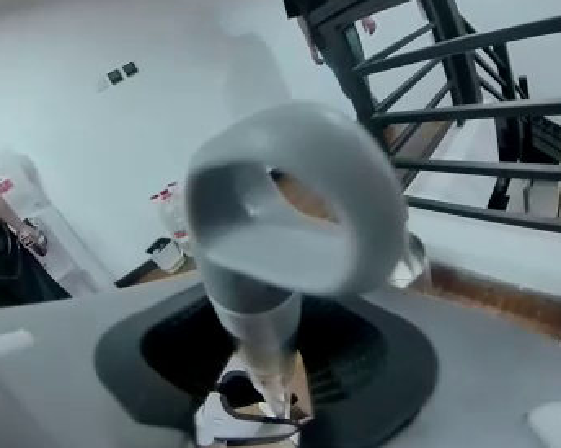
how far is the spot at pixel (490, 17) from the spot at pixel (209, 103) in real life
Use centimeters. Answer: 520.1
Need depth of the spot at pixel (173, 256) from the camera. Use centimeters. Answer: 171.8
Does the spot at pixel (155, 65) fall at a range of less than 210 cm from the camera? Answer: Yes.
